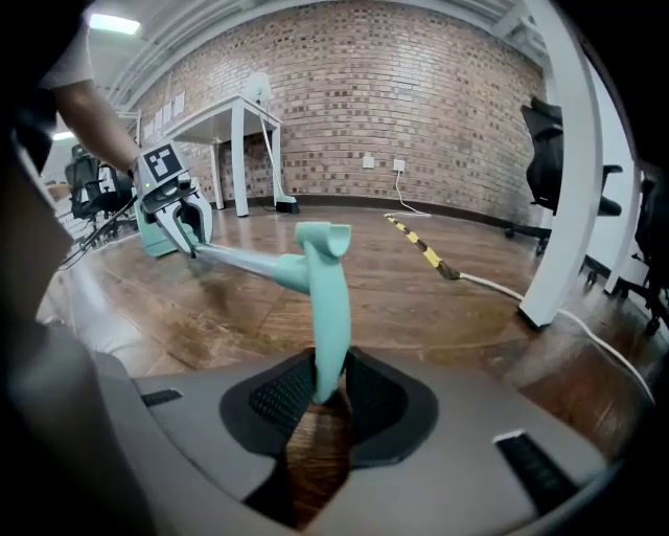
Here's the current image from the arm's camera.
Of the spot at pixel (434, 245) and the spot at pixel (437, 194), the one farther from the camera is the spot at pixel (437, 194).
The estimated depth of the spot at pixel (330, 128) from the camera is 101.4cm.
The spot at pixel (392, 211) has a depth from the camera of 109.7cm.
Measured from the camera, the closer of the spot at pixel (199, 329) and the spot at pixel (194, 299) is the spot at pixel (199, 329).
Measured point to point, the spot at pixel (392, 211) and the spot at pixel (276, 217) are 81.4cm apart.
The spot at pixel (276, 217) is at a depth of 80.1cm.
